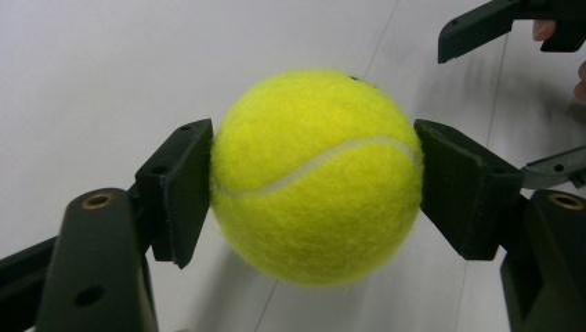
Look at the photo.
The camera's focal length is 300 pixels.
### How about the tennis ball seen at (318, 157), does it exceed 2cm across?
Yes.

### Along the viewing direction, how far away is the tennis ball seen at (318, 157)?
60mm.

